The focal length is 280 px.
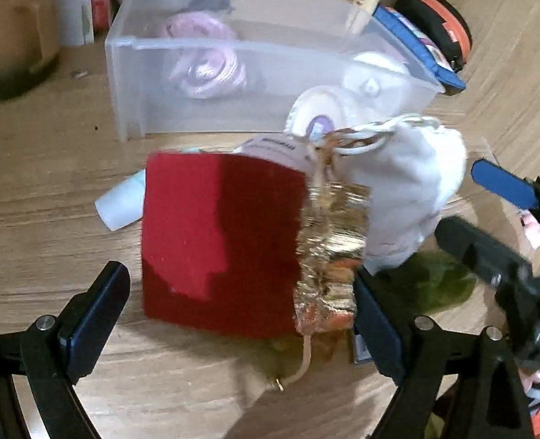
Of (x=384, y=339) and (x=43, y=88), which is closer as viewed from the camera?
(x=384, y=339)

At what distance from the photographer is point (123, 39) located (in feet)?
0.331

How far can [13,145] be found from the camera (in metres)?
0.132

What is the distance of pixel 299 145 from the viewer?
0.108 metres

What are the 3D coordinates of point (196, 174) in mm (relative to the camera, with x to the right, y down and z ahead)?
(-28, -17, 105)

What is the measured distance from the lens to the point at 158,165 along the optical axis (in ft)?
0.353

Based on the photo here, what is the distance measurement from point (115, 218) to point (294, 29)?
27.6 cm

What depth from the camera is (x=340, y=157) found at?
107 millimetres

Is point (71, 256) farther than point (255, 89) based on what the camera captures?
No

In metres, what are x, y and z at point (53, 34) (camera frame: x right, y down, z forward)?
(-0.145, -0.123, 0.117)

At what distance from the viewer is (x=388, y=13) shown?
327 millimetres

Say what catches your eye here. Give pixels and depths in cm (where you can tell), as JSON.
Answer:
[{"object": "container", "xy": [271, 42]}, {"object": "red pouch", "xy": [220, 239], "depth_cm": 10.4}]

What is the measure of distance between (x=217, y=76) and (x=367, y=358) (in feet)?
0.584

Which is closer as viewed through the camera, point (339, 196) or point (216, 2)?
point (339, 196)

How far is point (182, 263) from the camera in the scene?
107 millimetres

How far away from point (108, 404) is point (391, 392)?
0.154 meters

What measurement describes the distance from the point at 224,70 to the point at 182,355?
14.9 cm

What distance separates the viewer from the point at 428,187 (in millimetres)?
111
